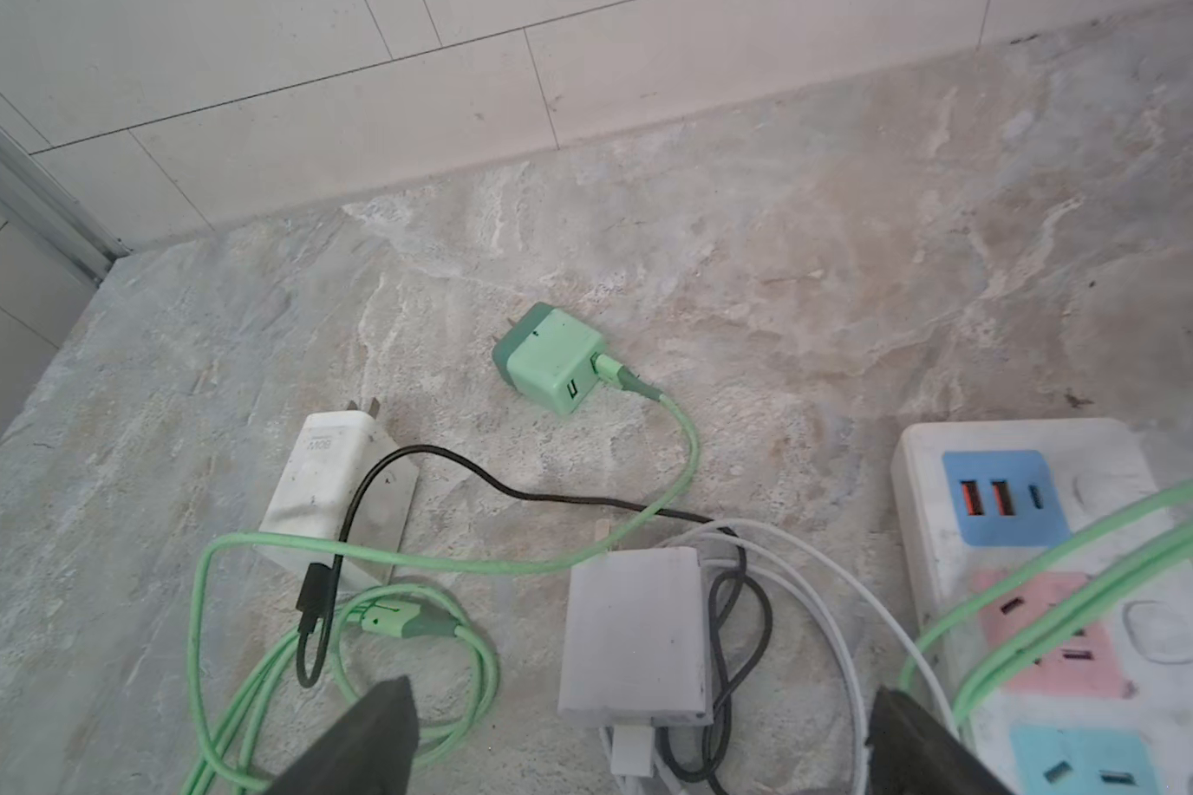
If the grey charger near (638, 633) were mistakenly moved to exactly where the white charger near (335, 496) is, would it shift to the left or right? left
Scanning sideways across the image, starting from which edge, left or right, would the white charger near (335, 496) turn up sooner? left
